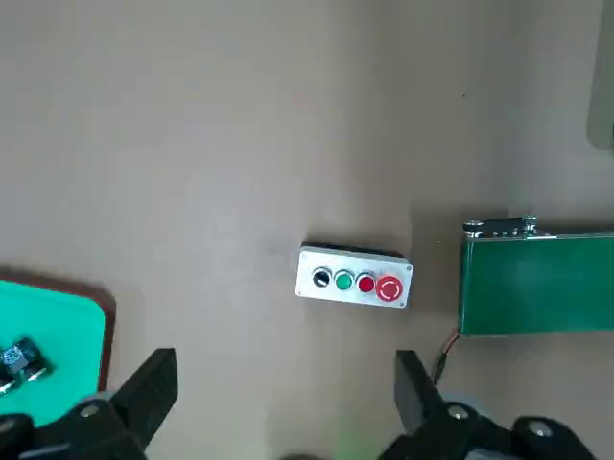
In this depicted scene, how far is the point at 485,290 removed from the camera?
1.864ft

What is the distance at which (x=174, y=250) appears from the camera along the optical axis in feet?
2.021

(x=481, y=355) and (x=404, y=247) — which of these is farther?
(x=481, y=355)

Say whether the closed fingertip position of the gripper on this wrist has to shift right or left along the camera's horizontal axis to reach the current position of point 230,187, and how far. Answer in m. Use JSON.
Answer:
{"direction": "left", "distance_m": 0.116}

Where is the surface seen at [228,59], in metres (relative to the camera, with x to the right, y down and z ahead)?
(-0.120, -0.264, 0.556)

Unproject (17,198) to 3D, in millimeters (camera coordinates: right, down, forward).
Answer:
(-470, -59, 596)

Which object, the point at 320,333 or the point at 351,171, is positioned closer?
the point at 351,171

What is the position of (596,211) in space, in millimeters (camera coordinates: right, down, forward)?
(474, -40, 608)

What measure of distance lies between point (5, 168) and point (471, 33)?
0.751 metres

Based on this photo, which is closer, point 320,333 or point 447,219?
point 447,219

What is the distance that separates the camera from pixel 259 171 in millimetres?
591

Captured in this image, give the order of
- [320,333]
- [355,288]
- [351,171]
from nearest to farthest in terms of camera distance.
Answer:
[355,288] < [351,171] < [320,333]

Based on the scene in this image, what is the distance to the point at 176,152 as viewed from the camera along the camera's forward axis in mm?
583

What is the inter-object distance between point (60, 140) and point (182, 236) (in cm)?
23.8

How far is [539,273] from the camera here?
56.3cm

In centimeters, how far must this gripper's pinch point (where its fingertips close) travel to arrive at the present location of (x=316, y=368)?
54.1

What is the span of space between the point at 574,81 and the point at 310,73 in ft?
1.329

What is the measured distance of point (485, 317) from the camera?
0.576 metres

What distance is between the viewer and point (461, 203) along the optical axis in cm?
60.4

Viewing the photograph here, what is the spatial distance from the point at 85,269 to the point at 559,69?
0.821 meters

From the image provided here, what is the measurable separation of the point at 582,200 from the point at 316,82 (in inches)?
18.64

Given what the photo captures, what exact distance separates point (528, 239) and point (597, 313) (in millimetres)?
172

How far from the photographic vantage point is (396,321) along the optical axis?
645 millimetres

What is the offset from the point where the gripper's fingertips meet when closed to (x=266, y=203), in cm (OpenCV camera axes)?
(-6.0, -10.2, 44.5)

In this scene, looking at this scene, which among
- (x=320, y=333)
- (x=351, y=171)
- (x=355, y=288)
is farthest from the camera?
(x=320, y=333)

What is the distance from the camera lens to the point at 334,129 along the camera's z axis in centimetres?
57.8

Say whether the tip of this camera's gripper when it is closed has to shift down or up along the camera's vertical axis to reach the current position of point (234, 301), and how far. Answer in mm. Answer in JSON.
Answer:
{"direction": "down", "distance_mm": 62}
